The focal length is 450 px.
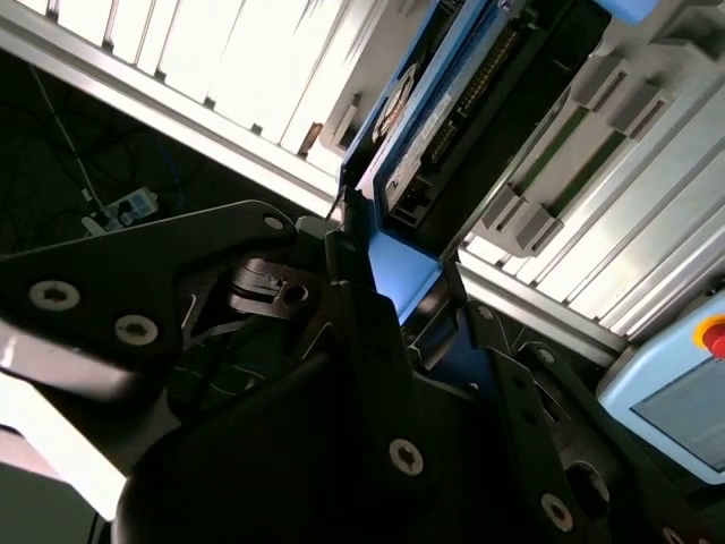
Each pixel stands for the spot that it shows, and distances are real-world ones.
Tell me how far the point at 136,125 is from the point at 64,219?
385 mm

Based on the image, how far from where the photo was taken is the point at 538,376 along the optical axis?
113 millimetres

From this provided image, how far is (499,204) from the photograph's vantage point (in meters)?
0.356

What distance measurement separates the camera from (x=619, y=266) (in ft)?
1.319

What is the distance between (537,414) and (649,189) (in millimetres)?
358

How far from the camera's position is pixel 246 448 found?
0.062 m

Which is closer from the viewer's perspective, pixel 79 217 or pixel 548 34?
pixel 548 34

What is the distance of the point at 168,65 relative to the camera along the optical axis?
13.00 inches

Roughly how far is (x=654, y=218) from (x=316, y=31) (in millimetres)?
314

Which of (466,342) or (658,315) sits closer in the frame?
(466,342)

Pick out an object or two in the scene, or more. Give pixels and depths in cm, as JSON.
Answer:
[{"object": "holder", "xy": [532, 217], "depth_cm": 36.9}, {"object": "disk", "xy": [402, 278], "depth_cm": 13.1}]

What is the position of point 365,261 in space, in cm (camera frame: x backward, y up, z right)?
(-11.3, 0.2, 0.1)

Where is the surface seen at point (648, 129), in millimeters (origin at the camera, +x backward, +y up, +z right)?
(-318, 100, 206)

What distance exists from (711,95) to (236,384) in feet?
4.986

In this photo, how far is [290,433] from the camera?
2.64 inches

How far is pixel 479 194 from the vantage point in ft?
0.420

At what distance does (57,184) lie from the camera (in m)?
1.248

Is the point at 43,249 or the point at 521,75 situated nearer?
the point at 43,249
